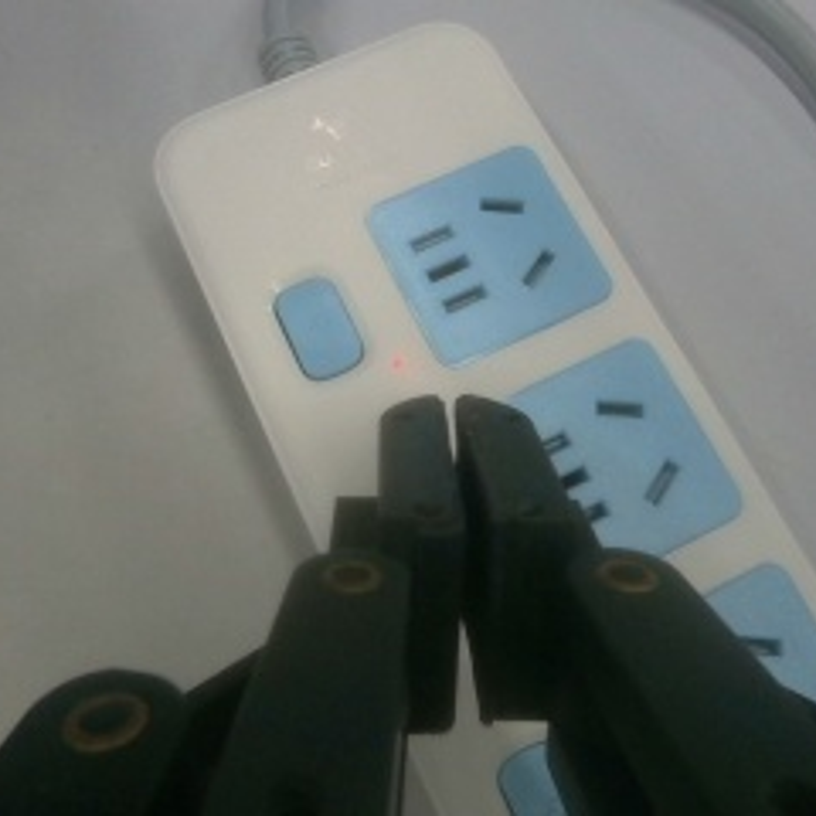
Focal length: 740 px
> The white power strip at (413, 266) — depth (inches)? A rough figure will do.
I'd estimate 5in.
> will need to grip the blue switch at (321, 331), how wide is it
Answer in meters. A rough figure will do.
Just about 0.01m.
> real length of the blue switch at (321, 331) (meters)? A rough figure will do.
Somewhere around 0.02m.
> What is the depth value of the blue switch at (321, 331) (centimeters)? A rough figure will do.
Its depth is about 13cm.
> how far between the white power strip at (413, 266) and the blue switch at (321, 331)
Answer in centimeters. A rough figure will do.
Just about 2cm.
